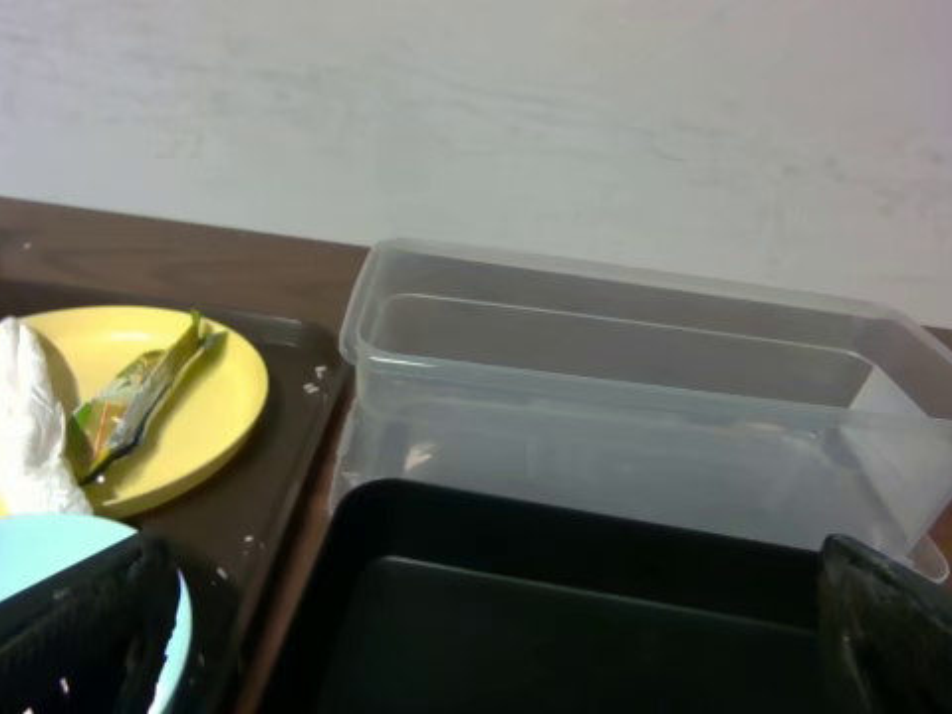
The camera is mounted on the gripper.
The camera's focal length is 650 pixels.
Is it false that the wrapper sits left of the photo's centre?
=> no
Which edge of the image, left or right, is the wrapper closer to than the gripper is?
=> left
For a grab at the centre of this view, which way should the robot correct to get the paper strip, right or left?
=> left
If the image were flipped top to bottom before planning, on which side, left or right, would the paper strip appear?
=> left
